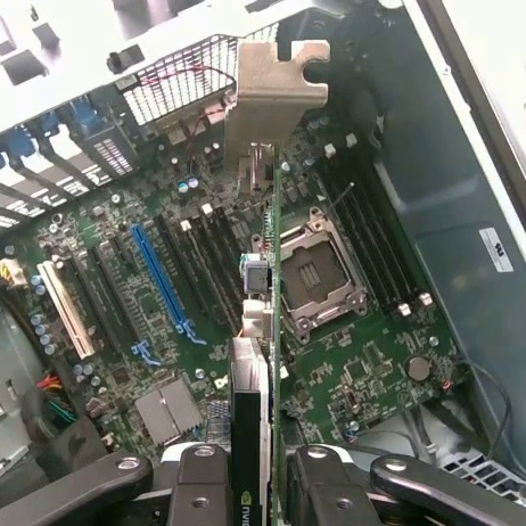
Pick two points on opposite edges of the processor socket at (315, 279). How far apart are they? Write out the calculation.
Actual size ≈ 8.3 cm
Edges: (291, 230), (334, 318)
Size in pixels = √((334 − 291)² + (318 − 230)²) = 98 px
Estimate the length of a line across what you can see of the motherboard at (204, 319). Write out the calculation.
Actual size ≈ 31.1 cm
Edges: (68, 390), (396, 220)
Size in pixels = √((396 − 68)² + (390 − 220)²) = 369 px
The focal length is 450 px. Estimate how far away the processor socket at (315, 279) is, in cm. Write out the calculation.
Depth = focal length × actual size / size in pixels = 450 × 8.3 / 98 = 38.1 cm
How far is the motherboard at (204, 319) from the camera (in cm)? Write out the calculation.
Depth = focal length × actual size / size in pixels = 450 × 31.1 / 369 = 37.9 cm
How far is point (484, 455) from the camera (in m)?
0.383
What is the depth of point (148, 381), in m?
0.380
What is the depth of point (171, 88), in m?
0.307
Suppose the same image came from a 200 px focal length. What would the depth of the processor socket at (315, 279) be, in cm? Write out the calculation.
Depth = focal length × actual size / size in pixels = 200 × 8.3 / 98 = 16.9 cm
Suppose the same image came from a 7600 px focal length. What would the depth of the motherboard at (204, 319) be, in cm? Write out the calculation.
Depth = focal length × actual size / size in pixels = 7600 × 31.1 / 369 = 640.5 cm
